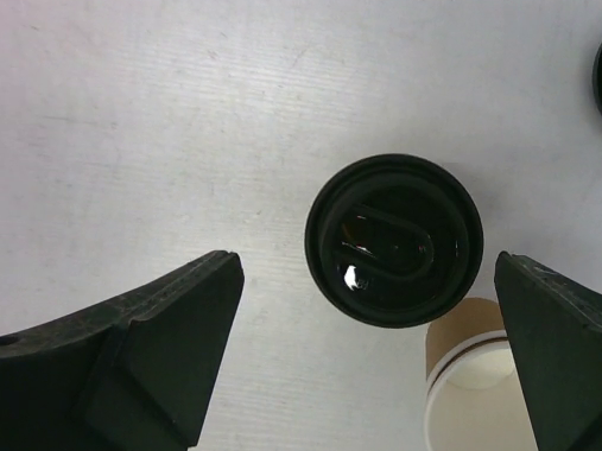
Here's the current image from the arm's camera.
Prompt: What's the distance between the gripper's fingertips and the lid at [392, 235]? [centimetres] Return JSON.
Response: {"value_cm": 7.6}

